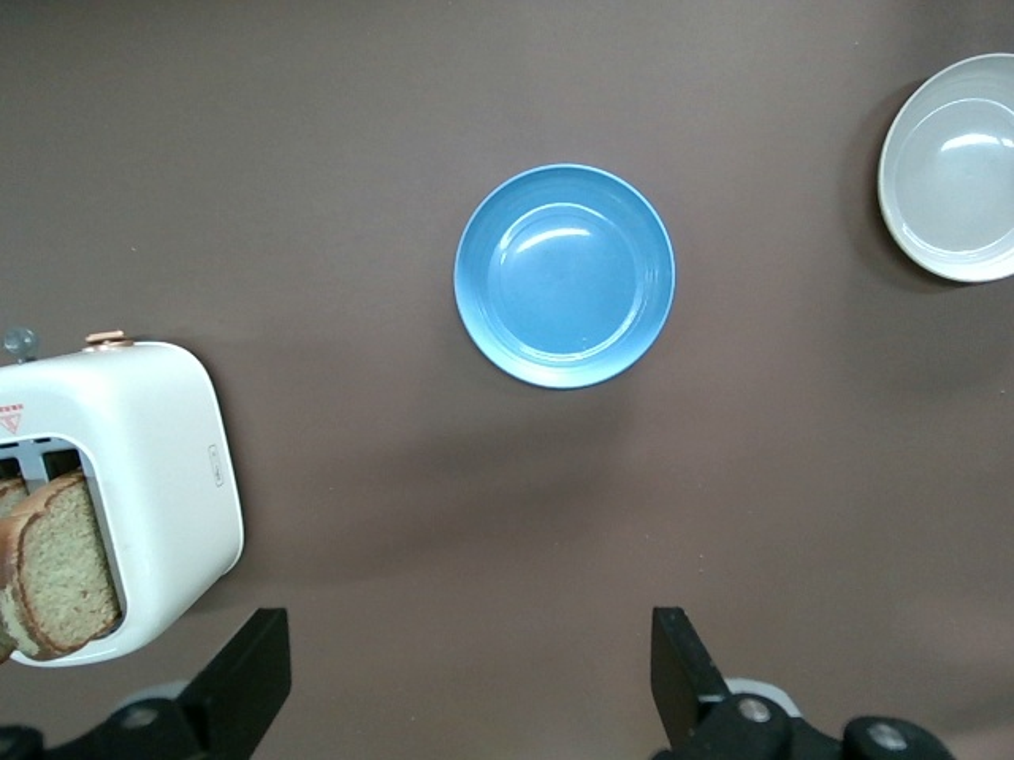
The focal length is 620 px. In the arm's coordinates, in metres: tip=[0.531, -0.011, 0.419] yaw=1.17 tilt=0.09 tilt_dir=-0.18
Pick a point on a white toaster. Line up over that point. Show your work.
White toaster: pixel (124, 407)
Where the gripper would land: (492, 372)
Error right in the image: about -0.264 m
Error up in the image: about 0.002 m
Image right, in the arm's axes = (cos(yaw), sin(yaw)) = (cos(1.17), sin(1.17)) = (0.390, 0.921)
Image up, in the arm's axes = (-sin(yaw), cos(yaw)) = (-0.921, 0.390)
Move = error right * image right + error up * image up = -0.264 * (0.390, 0.921) + 0.002 * (-0.921, 0.390) = (-0.105, -0.242) m
Goal = tip + move = (0.531, -0.011) + (-0.105, -0.242) = (0.426, -0.253) m
Length of the move = sqrt((-0.105)^2 + (-0.242)^2) = 0.264 m
Already lined up (within 0.02 m)? 0.264 >= 0.02, so no
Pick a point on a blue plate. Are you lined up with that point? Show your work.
Blue plate: pixel (564, 268)
Where the gripper would land: (492, 372)
Error right in the image: about 0.069 m
Error up in the image: about 0.096 m
Image right, in the arm's axes = (cos(yaw), sin(yaw)) = (cos(1.17), sin(1.17)) = (0.390, 0.921)
Image up, in the arm's axes = (-sin(yaw), cos(yaw)) = (-0.921, 0.390)
Move = error right * image right + error up * image up = 0.069 * (0.390, 0.921) + 0.096 * (-0.921, 0.390) = (-0.062, 0.101) m
Goal = tip + move = (0.531, -0.011) + (-0.062, 0.101) = (0.469, 0.090) m
Length of the move = sqrt((-0.062)^2 + 0.101^2) = 0.119 m
Lined up (within 0.02 m)? 0.119 >= 0.02, so no
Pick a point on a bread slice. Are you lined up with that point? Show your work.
Bread slice: pixel (57, 592)
Where the gripper would land: (492, 372)
Error right in the image: about -0.280 m
Error up in the image: about -0.106 m
Image right, in the arm's axes = (cos(yaw), sin(yaw)) = (cos(1.17), sin(1.17)) = (0.390, 0.921)
Image up, in the arm's axes = (-sin(yaw), cos(yaw)) = (-0.921, 0.390)
Move = error right * image right + error up * image up = -0.280 * (0.390, 0.921) + (-0.106) * (-0.921, 0.390) = (-0.012, -0.299) m
Goal = tip + move = (0.531, -0.011) + (-0.012, -0.299) = (0.519, -0.310) m
Length of the move = sqrt((-0.012)^2 + (-0.299)^2) = 0.299 m
Lined up (within 0.02 m)? 0.299 >= 0.02, so no
